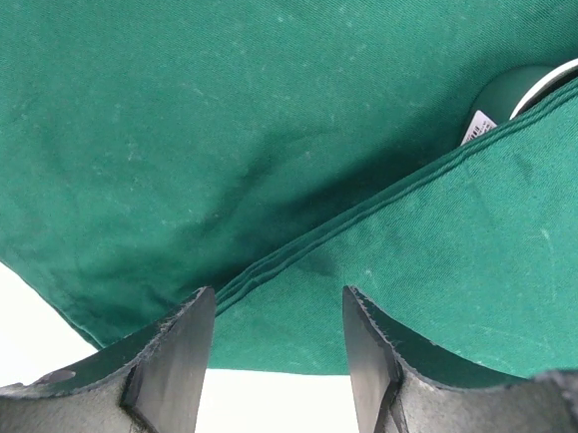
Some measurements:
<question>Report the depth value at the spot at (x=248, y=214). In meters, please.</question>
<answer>approx. 0.197 meters</answer>
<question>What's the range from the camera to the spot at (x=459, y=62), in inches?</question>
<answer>approx. 6.7 inches</answer>
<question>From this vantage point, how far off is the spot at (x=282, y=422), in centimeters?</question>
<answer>approx. 26.9 centimeters</answer>
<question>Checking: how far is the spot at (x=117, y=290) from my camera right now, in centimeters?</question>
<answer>approx. 21.1 centimeters</answer>
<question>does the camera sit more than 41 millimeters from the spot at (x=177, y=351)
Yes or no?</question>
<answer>yes</answer>
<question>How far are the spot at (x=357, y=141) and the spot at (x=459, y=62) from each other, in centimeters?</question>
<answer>approx. 5.6 centimeters</answer>
